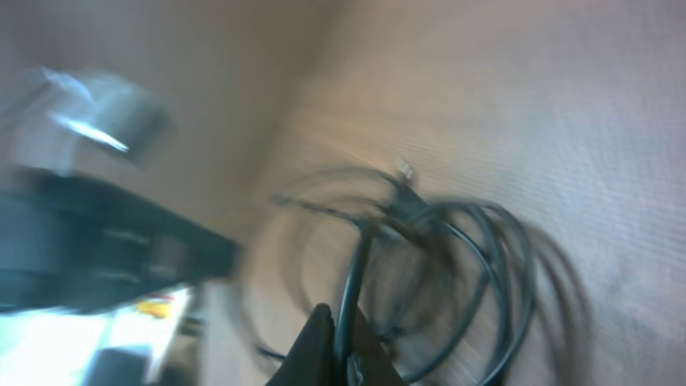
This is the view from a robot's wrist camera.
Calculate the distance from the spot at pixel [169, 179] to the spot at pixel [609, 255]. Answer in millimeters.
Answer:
753 mm.
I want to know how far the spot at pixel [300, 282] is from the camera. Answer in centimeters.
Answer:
33.8 cm.
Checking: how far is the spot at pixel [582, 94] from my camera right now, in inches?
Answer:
5.8 in.
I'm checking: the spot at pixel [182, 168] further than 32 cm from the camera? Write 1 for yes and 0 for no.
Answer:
1
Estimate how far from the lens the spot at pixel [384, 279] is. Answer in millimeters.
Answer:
222 mm.
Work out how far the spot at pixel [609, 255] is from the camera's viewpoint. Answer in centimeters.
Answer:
11.8 cm.
